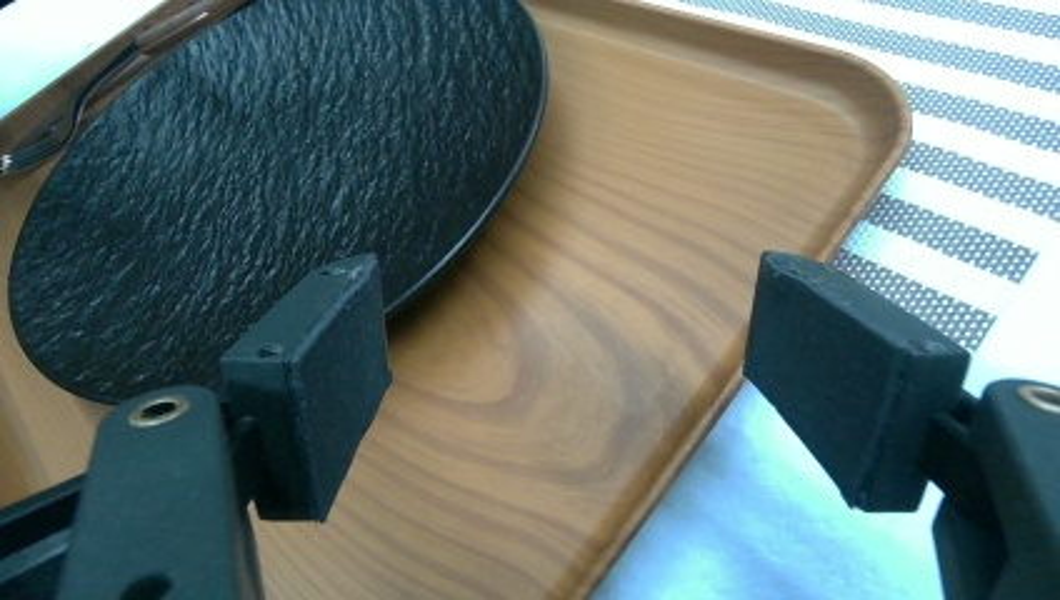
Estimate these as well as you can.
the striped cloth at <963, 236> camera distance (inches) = 6
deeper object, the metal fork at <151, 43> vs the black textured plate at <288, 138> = metal fork
